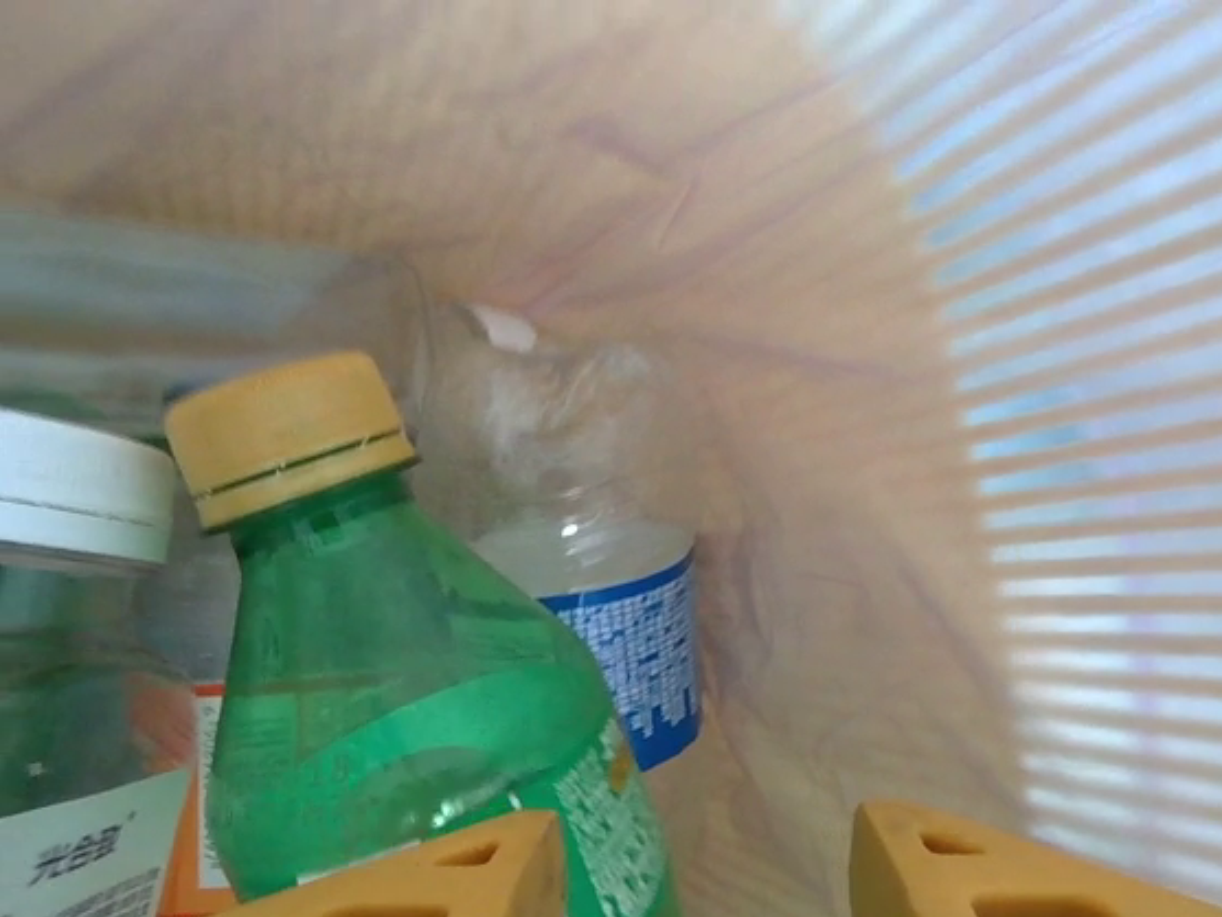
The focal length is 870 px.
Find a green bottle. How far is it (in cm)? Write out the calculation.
Position in the image: (409, 703)
Edges: (210, 820), (598, 672)
Size in the image = sqrt((598 - 210)^2 + (820 - 672)^2) = 415 px
Physical size: about 6.1 cm
Depth = focal length * physical size / size in the image = 870 * 6.1 / 415 = 12.8 cm
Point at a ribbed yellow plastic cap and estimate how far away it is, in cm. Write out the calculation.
Position in the image: (264, 439)
Edges: (180, 468), (392, 397)
Size in the image = sqrt((392 - 180)^2 + (468 - 397)^2) = 224 px
Physical size: about 3.2 cm
Depth = focal length * physical size / size in the image = 870 * 3.2 / 224 = 12.4 cm
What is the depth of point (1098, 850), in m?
0.13
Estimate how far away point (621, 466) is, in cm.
18.3
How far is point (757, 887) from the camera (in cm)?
19.2
